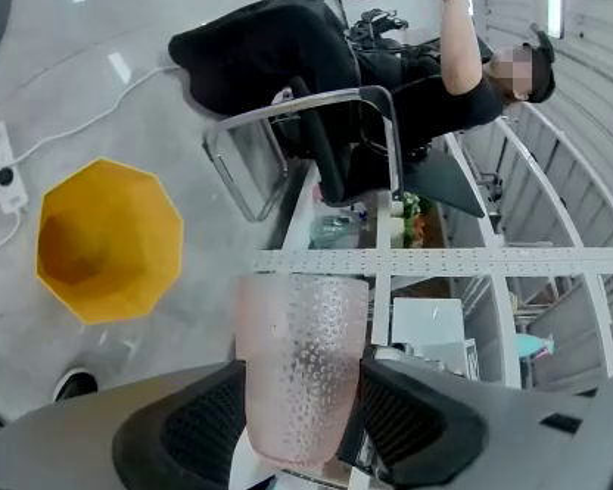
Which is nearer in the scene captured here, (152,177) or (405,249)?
(152,177)

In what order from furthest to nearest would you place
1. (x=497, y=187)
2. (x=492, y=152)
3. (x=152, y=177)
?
1. (x=492, y=152)
2. (x=497, y=187)
3. (x=152, y=177)

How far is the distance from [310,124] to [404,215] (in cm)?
90.6

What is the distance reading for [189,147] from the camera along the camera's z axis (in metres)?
0.697

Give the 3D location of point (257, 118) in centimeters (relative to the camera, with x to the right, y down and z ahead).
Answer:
(-15.1, -39.3, 63.0)

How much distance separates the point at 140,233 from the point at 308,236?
0.926 m

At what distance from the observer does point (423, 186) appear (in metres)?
0.719

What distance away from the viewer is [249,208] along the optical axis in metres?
1.018

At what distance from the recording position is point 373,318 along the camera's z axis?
0.727m

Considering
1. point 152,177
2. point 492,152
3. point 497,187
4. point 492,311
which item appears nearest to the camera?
point 152,177

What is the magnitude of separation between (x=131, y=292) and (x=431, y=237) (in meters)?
1.657

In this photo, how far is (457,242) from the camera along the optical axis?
121.6 centimetres

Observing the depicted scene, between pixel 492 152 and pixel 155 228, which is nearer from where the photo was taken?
pixel 155 228

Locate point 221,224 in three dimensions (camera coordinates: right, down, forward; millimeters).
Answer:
(-339, -85, 856)

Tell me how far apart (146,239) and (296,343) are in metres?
0.406

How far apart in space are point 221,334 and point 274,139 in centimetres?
107.0

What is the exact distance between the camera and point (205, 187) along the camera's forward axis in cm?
77.6

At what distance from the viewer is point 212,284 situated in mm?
800

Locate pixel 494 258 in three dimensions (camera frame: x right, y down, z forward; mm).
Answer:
(704, 42, 689)

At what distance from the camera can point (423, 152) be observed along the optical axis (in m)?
0.792

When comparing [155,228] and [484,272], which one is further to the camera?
[484,272]

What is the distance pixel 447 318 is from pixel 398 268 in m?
0.254

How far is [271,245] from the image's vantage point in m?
1.217
